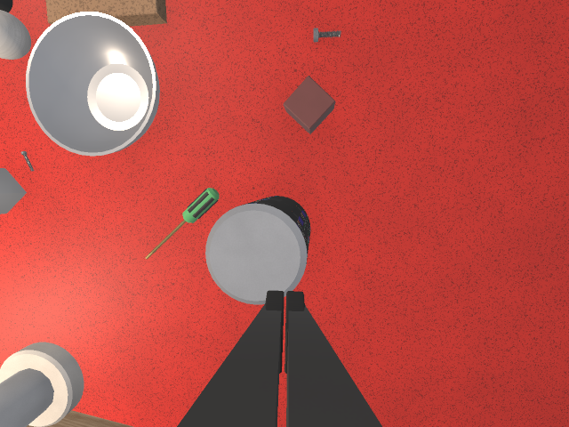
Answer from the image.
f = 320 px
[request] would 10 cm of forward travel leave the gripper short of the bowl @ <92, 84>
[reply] Yes
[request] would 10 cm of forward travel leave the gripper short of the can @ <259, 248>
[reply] No
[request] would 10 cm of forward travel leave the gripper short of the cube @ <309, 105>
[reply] Yes
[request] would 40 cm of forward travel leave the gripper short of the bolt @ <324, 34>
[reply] No
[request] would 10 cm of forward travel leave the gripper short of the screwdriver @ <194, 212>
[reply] Yes
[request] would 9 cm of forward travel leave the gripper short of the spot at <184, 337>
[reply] Yes
